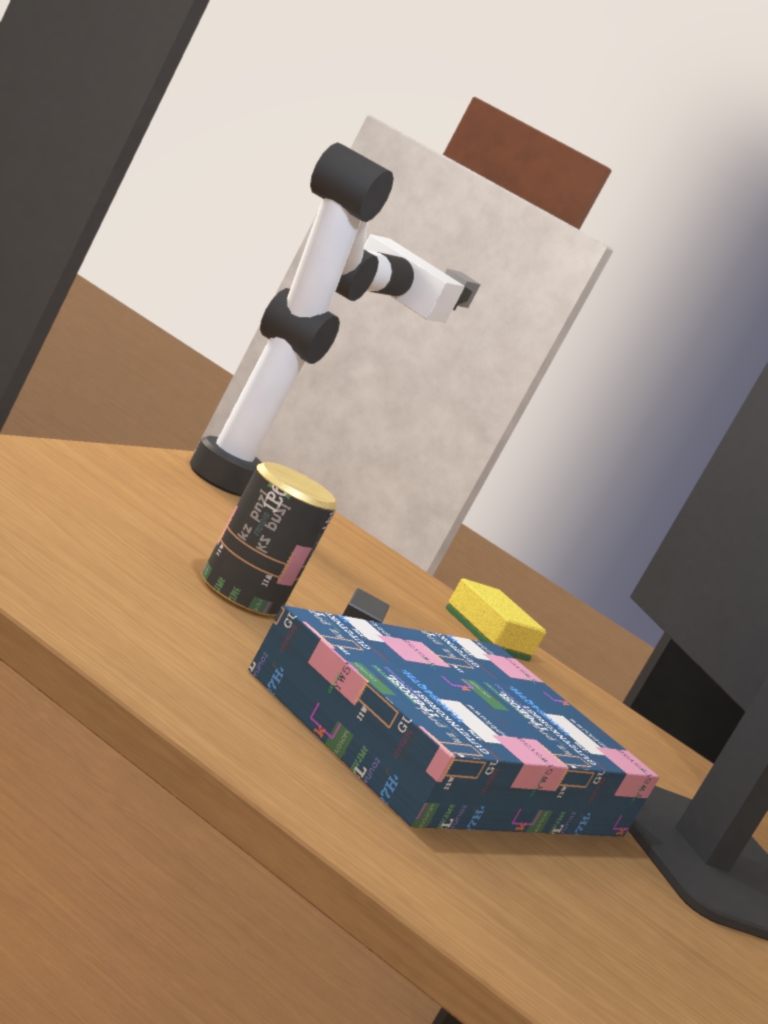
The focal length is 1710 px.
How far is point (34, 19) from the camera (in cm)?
349.2
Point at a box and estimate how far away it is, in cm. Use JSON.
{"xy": [450, 728], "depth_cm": 119.2}
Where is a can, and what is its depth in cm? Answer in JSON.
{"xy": [269, 539], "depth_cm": 137.9}
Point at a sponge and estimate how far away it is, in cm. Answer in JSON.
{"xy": [495, 619], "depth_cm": 167.1}
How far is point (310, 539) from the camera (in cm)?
139.3
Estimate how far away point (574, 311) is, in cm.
348.6
